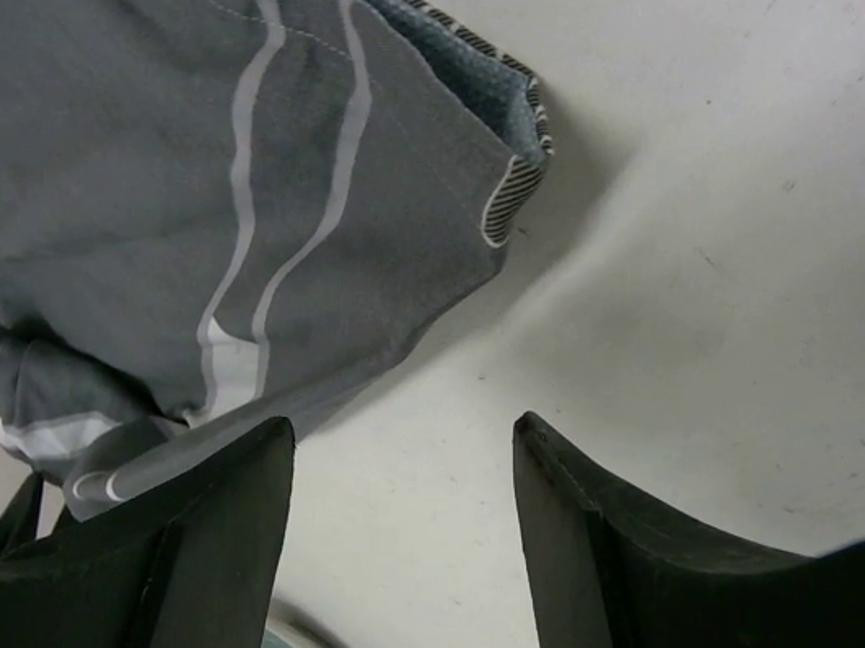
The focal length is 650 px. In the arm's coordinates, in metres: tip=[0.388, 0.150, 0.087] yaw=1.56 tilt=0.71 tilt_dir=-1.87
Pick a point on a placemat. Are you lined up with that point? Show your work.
Placemat: pixel (145, 163)
Where the gripper would land if it went straight down: (522, 325)
Gap right in the picture ≈ -0.160 m
Gap up in the picture ≈ 0.010 m
Picture right, in the arm's axes = (cos(yaw), sin(yaw)) = (cos(1.56), sin(1.56)) = (0.011, 1.000)
Picture up, in the arm's axes = (-sin(yaw), cos(yaw)) = (-1.000, 0.011)
Move = gap right × picture right + gap up × picture up = -0.160 × (0.011, 1.000) + 0.010 × (-1.000, 0.011) = (-0.012, -0.160) m
New position = tip + move = (0.388, 0.150) + (-0.012, -0.160) = (0.376, -0.010) m
Length of the move = √((-0.012)² + (-0.160)²) = 0.160 m
Lined up (within 0.02 m)? 0.160 ≥ 0.02, so no
